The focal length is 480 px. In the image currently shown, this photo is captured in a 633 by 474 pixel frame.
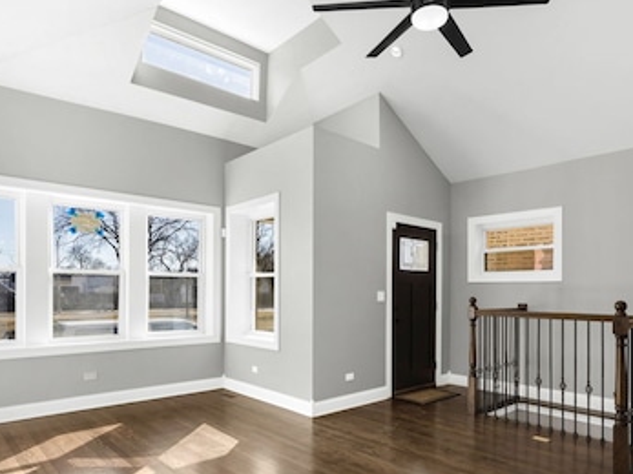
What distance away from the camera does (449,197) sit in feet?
22.1

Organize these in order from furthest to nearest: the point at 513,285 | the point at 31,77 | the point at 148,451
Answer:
the point at 513,285 > the point at 31,77 > the point at 148,451

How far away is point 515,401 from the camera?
17.0 ft

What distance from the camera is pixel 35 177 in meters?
4.90

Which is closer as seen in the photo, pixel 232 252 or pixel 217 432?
pixel 217 432

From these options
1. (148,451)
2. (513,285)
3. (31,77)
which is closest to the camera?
(148,451)

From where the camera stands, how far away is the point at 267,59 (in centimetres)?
661

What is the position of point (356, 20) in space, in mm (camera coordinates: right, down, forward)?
(415, -2123, 4990)

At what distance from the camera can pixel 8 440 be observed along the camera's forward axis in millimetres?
4015

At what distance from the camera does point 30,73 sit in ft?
15.6

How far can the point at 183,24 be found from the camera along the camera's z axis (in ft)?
19.1

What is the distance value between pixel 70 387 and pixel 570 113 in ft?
19.4

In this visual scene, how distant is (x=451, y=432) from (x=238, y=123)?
4.38 metres

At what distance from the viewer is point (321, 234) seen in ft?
16.5

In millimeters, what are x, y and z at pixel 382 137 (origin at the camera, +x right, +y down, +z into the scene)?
(804, -1166, 5858)

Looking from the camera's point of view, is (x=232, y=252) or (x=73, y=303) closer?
(x=73, y=303)

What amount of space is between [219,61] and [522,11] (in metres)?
3.55

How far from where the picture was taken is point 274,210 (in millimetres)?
5603

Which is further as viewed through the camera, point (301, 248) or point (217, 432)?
point (301, 248)

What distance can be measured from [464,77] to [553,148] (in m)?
1.34

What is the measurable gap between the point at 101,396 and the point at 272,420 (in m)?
1.91

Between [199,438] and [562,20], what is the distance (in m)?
4.84

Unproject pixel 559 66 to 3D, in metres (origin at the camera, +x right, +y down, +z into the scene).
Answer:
(2.34, -1.62, 4.67)
